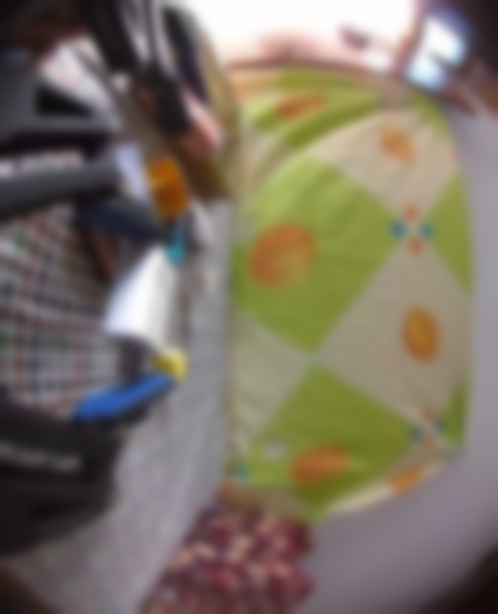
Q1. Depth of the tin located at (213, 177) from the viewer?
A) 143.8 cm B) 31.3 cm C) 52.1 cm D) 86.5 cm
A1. B

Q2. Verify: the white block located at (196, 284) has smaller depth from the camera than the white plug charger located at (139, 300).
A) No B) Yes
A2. A

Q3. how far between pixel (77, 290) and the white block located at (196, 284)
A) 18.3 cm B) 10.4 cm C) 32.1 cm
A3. A

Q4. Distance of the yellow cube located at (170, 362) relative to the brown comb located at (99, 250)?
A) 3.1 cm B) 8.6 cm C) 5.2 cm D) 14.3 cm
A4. D

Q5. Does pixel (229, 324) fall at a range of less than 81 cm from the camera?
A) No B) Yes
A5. B

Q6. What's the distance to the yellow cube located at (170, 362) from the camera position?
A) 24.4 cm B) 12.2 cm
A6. A

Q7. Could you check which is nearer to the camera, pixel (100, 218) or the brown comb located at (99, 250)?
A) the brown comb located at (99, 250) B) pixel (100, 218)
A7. B

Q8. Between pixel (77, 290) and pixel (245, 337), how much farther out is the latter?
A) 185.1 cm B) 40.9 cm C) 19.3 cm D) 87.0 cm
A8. B

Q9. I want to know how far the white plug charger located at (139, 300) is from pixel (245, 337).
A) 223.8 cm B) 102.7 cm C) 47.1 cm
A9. C

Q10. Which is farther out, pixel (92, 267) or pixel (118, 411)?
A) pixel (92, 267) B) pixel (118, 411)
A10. A

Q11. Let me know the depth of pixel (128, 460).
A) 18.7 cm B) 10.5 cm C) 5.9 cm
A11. A

